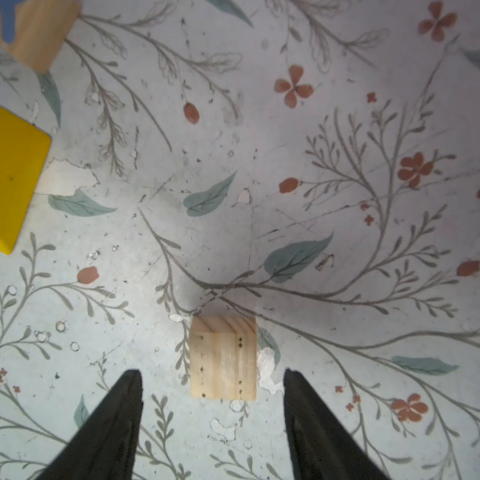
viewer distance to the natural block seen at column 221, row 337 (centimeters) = 11
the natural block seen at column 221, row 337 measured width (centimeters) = 3
